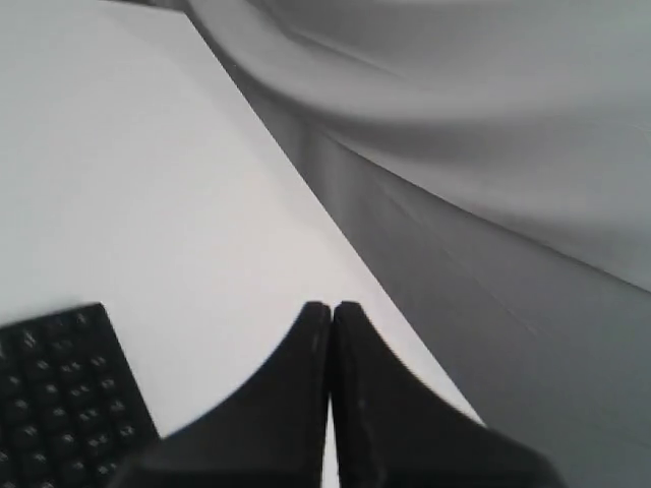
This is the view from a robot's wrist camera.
range to the keyboard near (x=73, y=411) from gripper tips (millimetres):
304
